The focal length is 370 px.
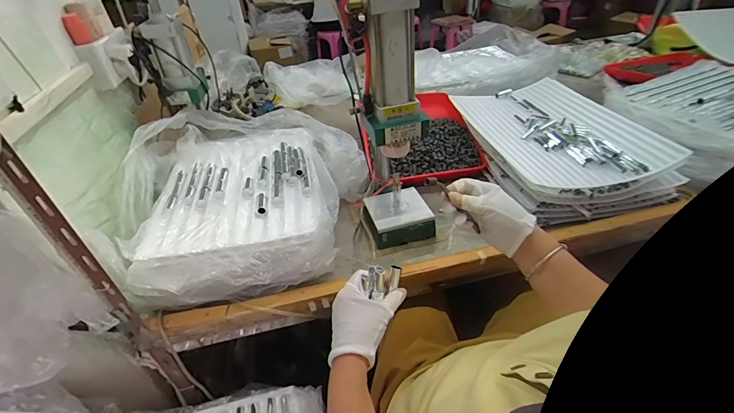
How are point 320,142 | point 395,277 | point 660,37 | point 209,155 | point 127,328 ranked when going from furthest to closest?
point 660,37 > point 320,142 > point 209,155 > point 127,328 > point 395,277

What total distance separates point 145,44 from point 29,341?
2.149ft

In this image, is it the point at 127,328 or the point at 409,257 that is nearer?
the point at 127,328

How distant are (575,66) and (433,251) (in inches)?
47.81

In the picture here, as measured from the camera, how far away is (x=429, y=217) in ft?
2.436

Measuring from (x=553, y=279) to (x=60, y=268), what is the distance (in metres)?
0.647

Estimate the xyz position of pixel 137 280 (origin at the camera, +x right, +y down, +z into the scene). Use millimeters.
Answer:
(-342, 110, 545)

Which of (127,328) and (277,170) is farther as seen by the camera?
(277,170)

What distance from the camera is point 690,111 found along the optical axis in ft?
2.808

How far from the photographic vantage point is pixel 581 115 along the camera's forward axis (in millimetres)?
904

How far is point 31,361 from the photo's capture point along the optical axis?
0.500m

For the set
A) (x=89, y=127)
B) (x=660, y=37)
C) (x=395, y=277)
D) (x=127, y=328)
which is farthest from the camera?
(x=660, y=37)

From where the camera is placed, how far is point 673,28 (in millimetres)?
1522

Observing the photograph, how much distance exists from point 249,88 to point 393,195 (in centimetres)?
88.2

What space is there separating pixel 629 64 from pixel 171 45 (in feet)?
5.073

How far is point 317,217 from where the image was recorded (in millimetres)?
650

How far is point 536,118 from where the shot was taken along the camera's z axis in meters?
0.941

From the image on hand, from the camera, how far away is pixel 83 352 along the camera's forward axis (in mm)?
662

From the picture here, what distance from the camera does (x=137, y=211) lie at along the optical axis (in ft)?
2.317

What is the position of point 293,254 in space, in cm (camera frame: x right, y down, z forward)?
(-12.2, 8.0, 61.1)

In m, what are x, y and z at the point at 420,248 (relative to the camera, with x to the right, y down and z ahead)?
(0.109, 0.085, 0.749)

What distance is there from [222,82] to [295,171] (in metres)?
0.763

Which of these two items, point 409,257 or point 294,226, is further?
point 409,257
